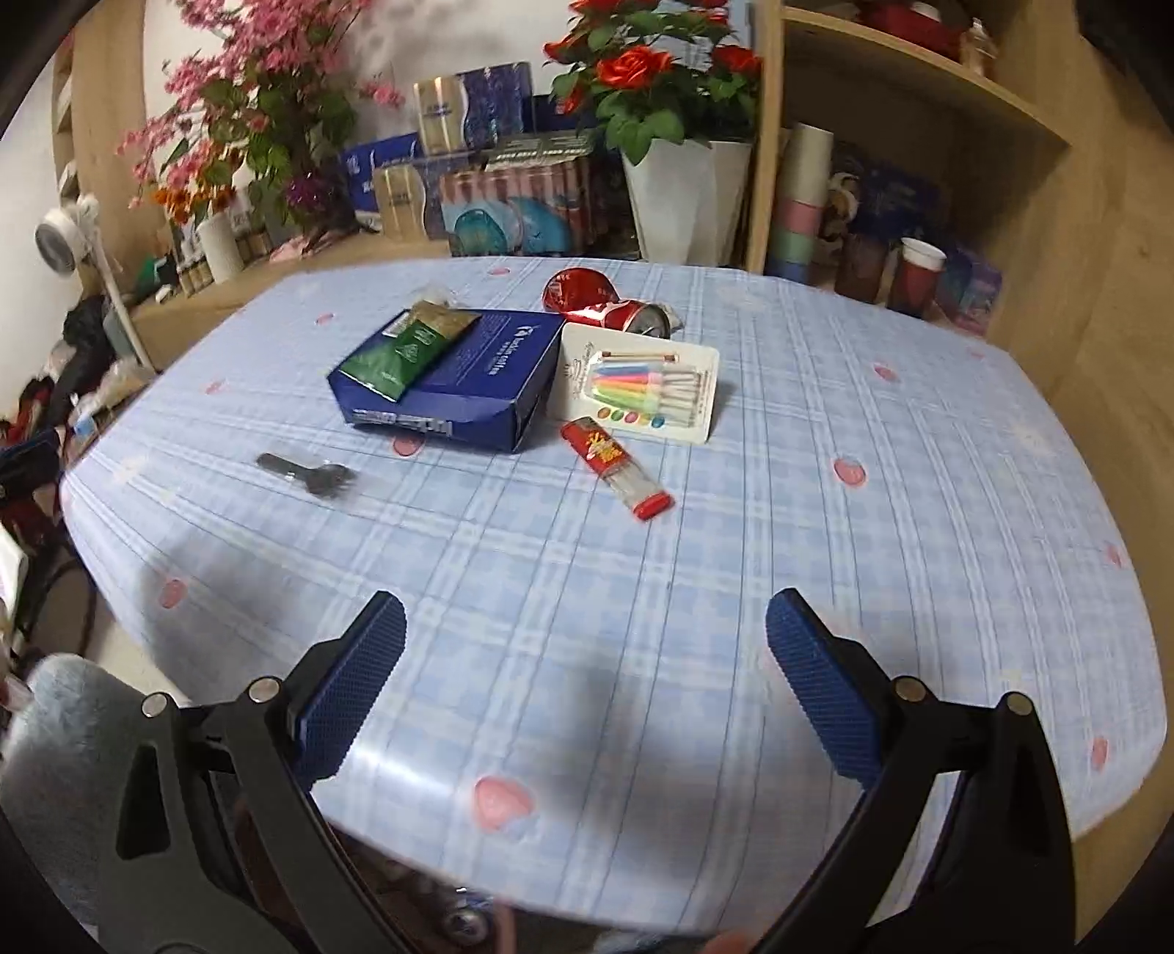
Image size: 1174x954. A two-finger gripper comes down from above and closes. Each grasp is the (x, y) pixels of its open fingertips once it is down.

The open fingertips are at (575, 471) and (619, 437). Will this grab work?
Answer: Yes

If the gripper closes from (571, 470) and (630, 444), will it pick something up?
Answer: Yes

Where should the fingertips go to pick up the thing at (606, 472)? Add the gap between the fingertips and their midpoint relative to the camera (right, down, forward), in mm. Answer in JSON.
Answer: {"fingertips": [[572, 474], [629, 442]], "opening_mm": 44, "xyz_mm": [8, -8, 273]}

